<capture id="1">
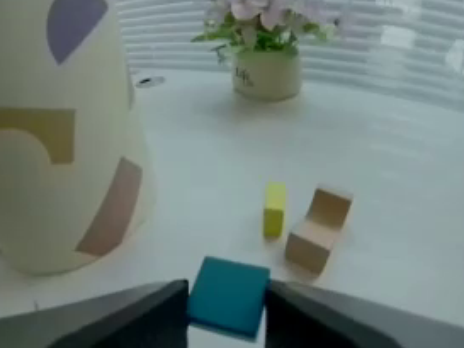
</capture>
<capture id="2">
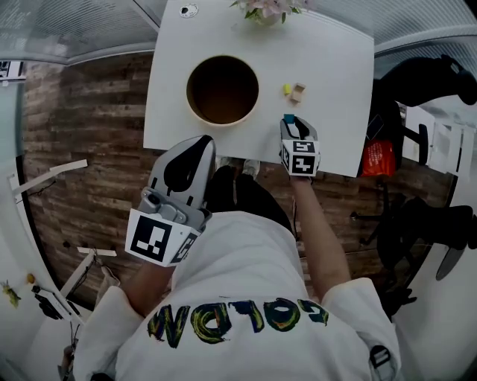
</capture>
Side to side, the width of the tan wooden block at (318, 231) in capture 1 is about 1 inch.
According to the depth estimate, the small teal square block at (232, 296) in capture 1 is 4 inches from the camera.
